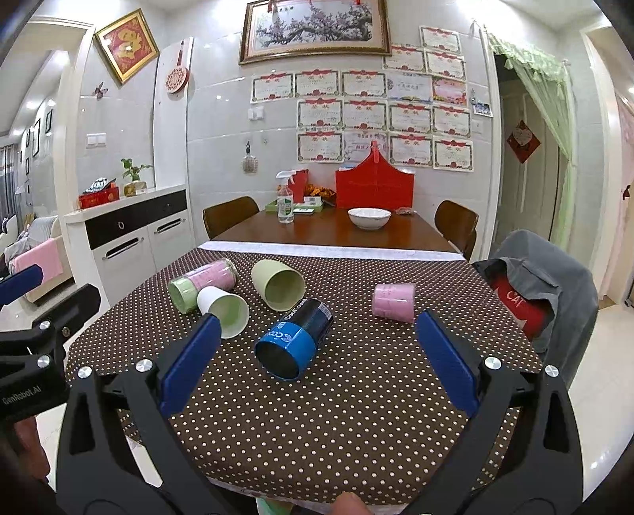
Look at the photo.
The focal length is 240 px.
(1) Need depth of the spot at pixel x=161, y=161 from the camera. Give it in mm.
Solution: 1522 millimeters
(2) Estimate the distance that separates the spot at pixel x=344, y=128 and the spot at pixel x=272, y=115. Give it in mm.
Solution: 458 millimeters
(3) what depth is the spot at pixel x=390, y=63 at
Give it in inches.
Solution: 44.5 inches
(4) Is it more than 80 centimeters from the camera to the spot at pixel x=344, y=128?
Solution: yes
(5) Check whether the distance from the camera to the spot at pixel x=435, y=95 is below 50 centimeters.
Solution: no
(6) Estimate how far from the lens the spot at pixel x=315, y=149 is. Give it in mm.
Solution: 1387 millimeters
